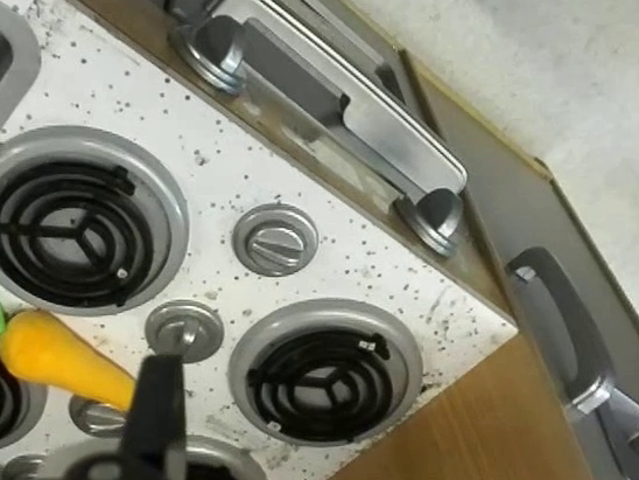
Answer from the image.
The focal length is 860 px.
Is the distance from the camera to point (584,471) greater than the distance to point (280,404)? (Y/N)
N
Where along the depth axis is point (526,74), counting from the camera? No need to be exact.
1.09 m
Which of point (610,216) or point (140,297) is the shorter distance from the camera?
point (140,297)
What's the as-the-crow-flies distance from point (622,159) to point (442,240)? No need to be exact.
0.69 m
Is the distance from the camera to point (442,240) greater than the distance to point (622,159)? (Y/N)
N
